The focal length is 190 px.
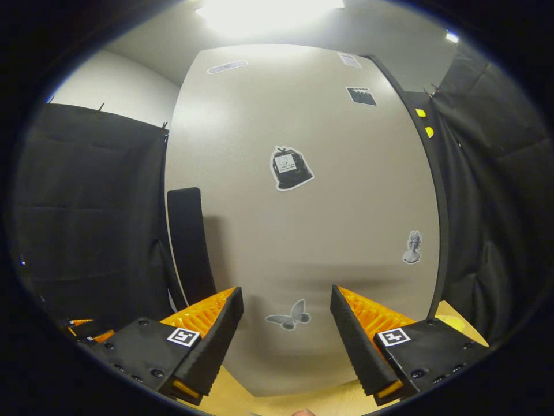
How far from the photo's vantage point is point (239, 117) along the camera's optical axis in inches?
8.10

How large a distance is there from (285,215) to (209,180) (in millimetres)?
97

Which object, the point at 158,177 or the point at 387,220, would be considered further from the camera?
the point at 158,177

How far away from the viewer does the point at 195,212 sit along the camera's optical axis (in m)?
0.17

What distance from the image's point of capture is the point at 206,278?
0.16 metres

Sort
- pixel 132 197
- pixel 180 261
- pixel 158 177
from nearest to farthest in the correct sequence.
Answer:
pixel 180 261, pixel 132 197, pixel 158 177

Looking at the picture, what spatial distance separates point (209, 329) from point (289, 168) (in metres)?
0.18

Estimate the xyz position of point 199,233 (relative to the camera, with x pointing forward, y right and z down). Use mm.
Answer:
(163, -74, 27)

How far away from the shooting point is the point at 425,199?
0.18 m

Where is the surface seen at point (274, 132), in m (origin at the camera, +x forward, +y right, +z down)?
(0.200, -0.004, -0.100)

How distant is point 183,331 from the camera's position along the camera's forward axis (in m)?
0.07

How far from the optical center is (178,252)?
160 millimetres

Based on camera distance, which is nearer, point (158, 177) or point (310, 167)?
point (310, 167)

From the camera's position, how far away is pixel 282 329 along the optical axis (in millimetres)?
173

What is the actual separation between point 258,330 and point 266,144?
250 millimetres

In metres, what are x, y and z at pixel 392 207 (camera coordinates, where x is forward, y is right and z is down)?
(0.180, 0.132, -0.001)

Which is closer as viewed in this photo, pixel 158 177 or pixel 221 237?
pixel 221 237

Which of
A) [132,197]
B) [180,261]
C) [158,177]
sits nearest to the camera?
[180,261]

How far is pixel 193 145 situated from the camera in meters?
0.20

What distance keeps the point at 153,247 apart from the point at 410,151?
1.737ft

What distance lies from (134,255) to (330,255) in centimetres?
37.8

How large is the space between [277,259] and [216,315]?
0.308 feet

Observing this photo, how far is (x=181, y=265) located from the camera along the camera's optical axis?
0.523 feet
